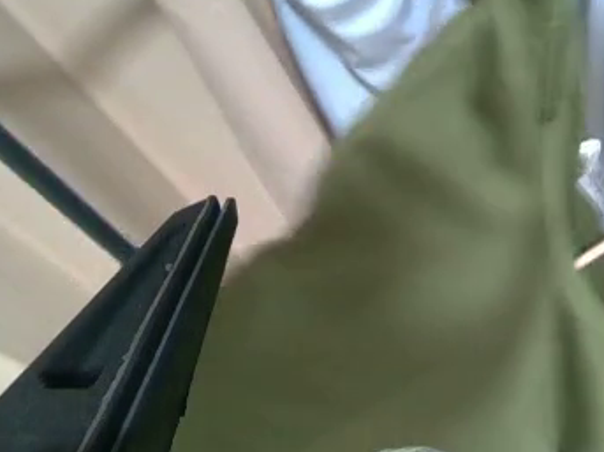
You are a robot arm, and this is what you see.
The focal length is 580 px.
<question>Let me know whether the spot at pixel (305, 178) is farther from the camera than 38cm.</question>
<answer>Yes.</answer>
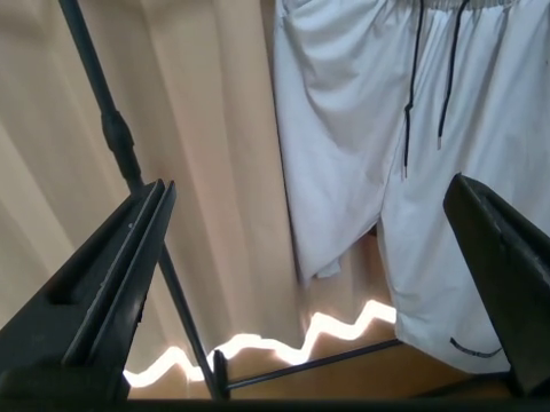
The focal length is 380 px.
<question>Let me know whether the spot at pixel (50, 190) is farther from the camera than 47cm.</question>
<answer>Yes.</answer>
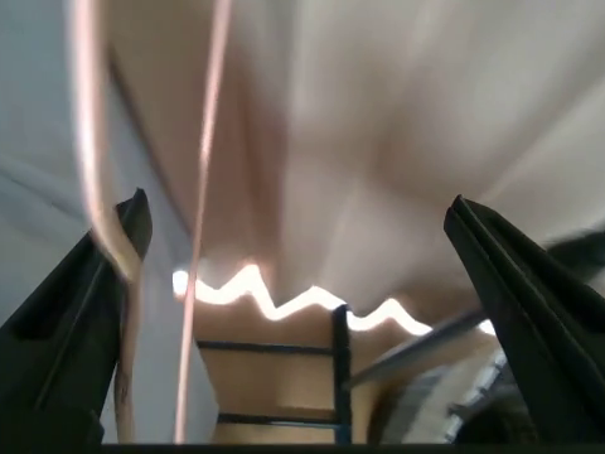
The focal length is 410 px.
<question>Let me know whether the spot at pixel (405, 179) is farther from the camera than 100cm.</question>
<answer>No.</answer>
